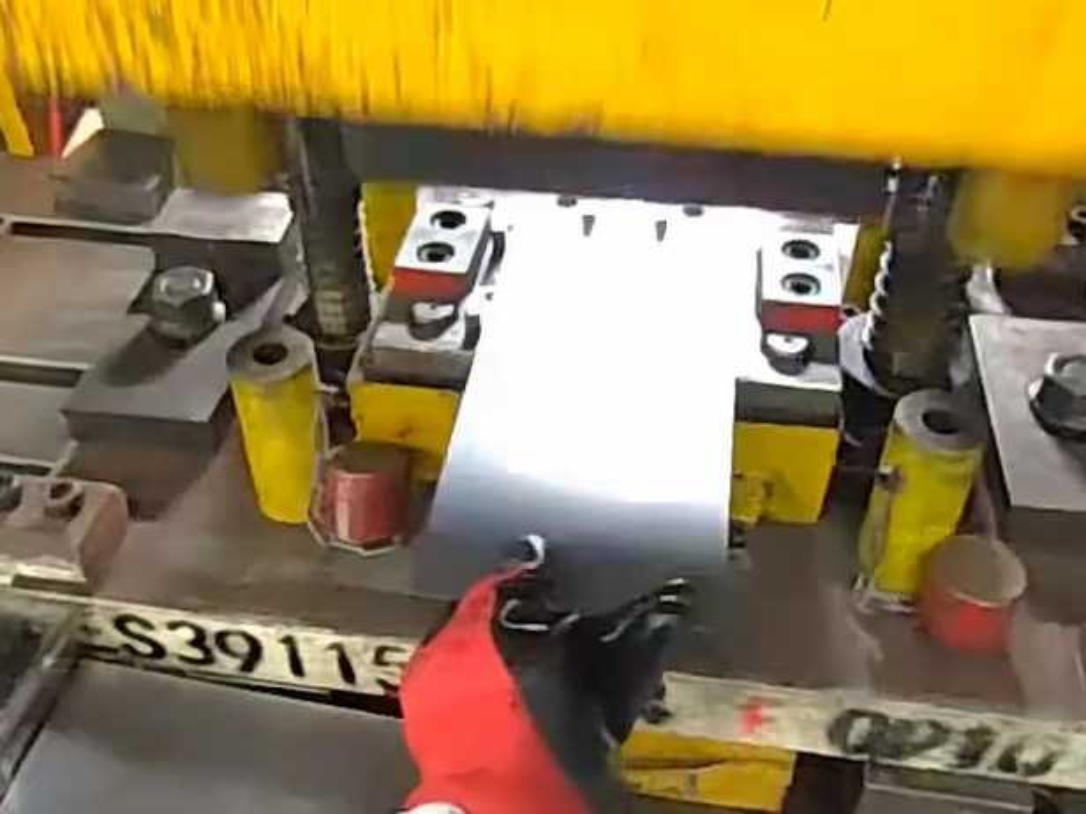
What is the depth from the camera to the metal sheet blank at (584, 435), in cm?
53.0
